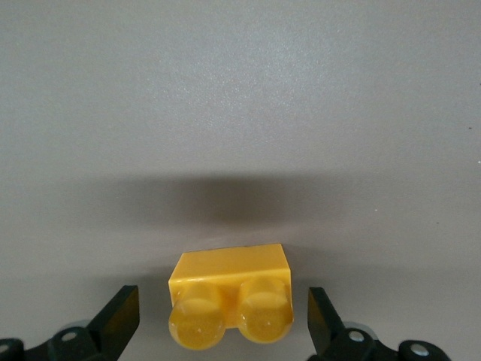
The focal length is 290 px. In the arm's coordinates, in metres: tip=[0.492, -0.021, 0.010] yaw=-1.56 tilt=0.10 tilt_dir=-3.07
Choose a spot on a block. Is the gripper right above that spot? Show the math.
Block: pixel (229, 297)
Going straight down, the gripper lands at: (224, 293)
Offset right in the image: about 0.003 m
Offset up in the image: about 0.006 m
Image right, in the arm's axes = (cos(yaw), sin(yaw)) = (cos(-1.56), sin(-1.56)) = (0.011, -1.000)
Image up, in the arm's axes = (-sin(yaw), cos(yaw)) = (1.000, 0.011)
Move = offset right * image right + offset up * image up = 0.003 * (0.011, -1.000) + 0.006 * (1.000, 0.011) = (0.006, -0.003) m
Target = tip + move = (0.492, -0.021) + (0.006, -0.003) = (0.498, -0.024) m
Distance to move = sqrt(0.006^2 + (-0.003)^2) = 0.007 m
Lined up (within 0.02 m)? 0.007 < 0.02, so yes
